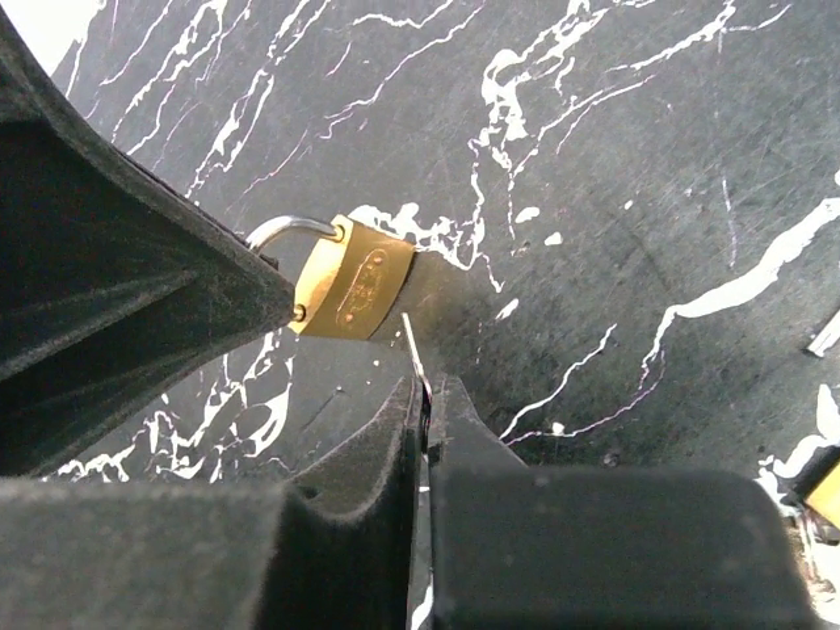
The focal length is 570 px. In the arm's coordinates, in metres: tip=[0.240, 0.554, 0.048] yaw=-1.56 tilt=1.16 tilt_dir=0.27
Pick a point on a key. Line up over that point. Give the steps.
Key: pixel (414, 348)
Going straight down, the gripper lands at: (472, 394)
Offset right in the picture ~ -0.020 m
Offset up in the picture ~ 0.016 m
Picture right, in the arm's axes = (cos(yaw), sin(yaw)) = (cos(-1.56), sin(-1.56)) = (0.011, -1.000)
Picture up, in the arm's axes = (-sin(yaw), cos(yaw)) = (1.000, 0.011)
Move = offset right * picture right + offset up * picture up = -0.020 * (0.011, -1.000) + 0.016 * (1.000, 0.011) = (0.016, 0.020) m
New position = tip + move = (0.240, 0.554) + (0.016, 0.020) = (0.256, 0.574) m
Length of the move = sqrt(0.016**2 + 0.020**2) = 0.026 m
Lined up before moving (within 0.02 m)? 0.026 >= 0.02, so no
